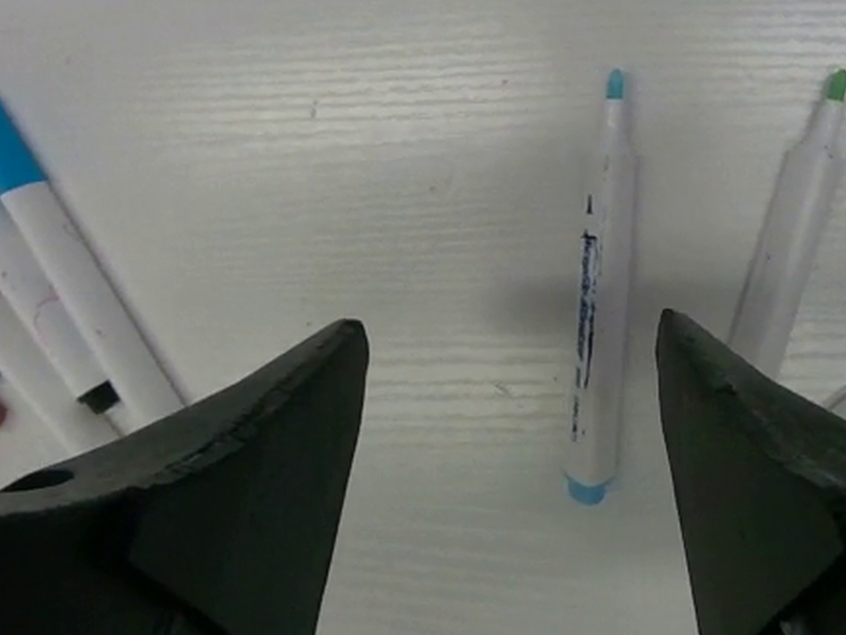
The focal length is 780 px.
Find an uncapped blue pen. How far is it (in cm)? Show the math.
Pixel: (598, 290)
Edge pixels: (589, 503), (622, 72)
Size in the image = sqrt((622 - 589)^2 + (503 - 72)^2) = 432 px
Actual size: about 11.6 cm
Distance from the camera = focal length * actual size / size in the image = 780 * 11.6 / 432 = 20.9 cm
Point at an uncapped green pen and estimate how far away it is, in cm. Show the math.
Pixel: (790, 229)
Edge pixels: (766, 209), (824, 228)
Size in the image = sqrt((824 - 766)^2 + (228 - 209)^2) = 61 px
Actual size: about 1.5 cm
Distance from the camera = focal length * actual size / size in the image = 780 * 1.5 / 61 = 19.2 cm
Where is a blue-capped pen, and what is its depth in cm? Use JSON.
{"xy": [47, 258], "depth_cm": 22.7}
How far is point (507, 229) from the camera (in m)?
0.207
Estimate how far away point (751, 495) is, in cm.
8.3
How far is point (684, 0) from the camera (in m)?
0.193
